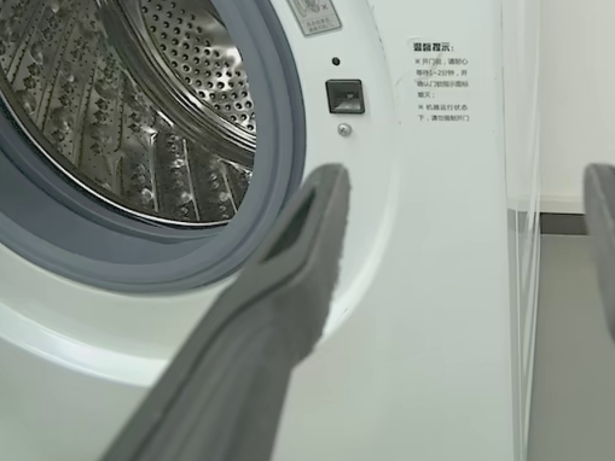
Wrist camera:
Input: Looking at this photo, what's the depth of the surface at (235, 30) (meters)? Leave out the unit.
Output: 0.37
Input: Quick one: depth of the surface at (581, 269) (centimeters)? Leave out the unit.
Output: 91
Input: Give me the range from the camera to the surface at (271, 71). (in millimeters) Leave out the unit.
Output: 374
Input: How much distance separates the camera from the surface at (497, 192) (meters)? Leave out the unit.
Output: 0.34
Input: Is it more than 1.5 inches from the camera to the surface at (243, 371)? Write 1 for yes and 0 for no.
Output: 1
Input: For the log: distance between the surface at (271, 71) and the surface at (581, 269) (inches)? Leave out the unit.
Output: 28
